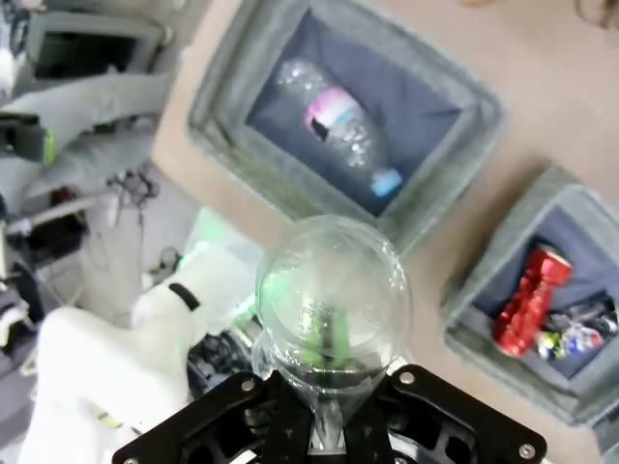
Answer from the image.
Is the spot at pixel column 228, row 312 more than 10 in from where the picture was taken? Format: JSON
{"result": true}
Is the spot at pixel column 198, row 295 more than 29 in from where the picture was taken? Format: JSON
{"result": false}
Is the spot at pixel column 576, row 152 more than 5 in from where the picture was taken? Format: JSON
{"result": true}
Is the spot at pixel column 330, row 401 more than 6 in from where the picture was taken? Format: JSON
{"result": false}
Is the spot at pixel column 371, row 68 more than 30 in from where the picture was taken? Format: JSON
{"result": false}
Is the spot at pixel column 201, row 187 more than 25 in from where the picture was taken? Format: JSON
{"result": false}
